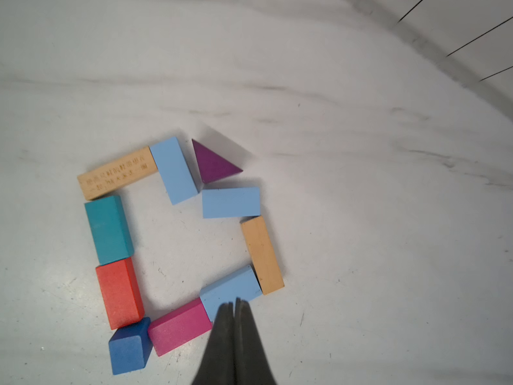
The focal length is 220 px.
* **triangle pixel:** (213, 162)
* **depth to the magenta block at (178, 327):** 215 mm.
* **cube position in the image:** (129, 348)
